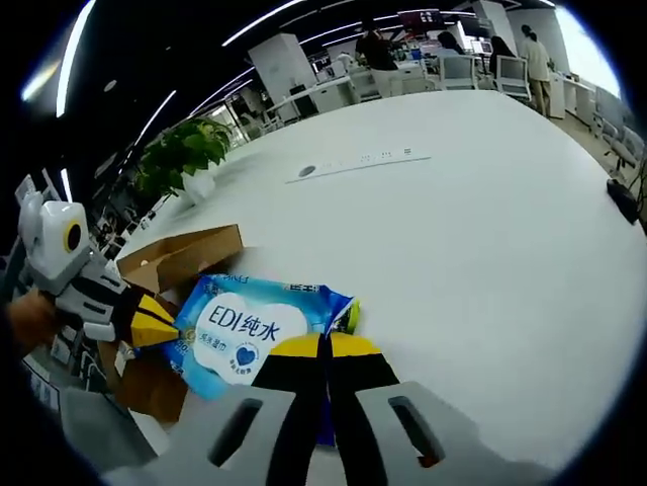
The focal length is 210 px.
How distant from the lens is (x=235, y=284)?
0.580 ft

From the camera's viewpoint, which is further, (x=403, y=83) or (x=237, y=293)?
(x=403, y=83)

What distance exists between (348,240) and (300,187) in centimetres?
19.0

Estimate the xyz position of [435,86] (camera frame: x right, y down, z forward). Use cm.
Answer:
(125.2, -173.2, 171.1)

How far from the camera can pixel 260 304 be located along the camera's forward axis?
154mm

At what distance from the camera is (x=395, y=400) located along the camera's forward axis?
5.2cm

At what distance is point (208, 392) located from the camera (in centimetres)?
11.2

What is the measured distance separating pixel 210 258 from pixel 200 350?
142 millimetres

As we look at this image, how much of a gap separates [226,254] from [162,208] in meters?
1.161

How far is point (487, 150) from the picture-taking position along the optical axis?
27.0 centimetres

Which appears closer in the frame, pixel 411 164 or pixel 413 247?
pixel 413 247

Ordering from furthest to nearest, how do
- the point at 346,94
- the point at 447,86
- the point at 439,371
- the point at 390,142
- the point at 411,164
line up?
the point at 346,94, the point at 447,86, the point at 390,142, the point at 411,164, the point at 439,371

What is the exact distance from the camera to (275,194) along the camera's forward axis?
42.1 centimetres

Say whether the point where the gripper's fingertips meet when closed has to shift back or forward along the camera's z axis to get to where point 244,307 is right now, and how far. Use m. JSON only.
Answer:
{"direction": "forward", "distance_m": 0.028}

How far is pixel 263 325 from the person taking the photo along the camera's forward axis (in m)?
0.138

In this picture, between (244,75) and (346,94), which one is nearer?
(346,94)

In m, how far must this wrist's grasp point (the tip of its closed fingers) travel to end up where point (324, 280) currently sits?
0.101

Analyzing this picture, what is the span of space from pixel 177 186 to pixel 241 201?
9.51 inches

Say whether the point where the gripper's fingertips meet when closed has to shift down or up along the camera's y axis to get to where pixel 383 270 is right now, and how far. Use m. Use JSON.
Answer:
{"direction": "up", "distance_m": 0.024}

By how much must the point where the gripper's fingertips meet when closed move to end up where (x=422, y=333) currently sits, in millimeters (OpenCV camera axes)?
(69, 22, 22)

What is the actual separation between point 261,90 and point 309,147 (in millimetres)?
5772

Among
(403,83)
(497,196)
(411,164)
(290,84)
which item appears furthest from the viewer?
(290,84)

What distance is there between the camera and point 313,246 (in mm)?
272

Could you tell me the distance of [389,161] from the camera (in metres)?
0.347

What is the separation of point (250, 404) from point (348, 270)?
183 mm

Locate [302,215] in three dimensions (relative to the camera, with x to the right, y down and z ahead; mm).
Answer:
(-34, -38, 330)

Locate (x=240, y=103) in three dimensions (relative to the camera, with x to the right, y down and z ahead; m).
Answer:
(-2.374, -3.804, 4.762)
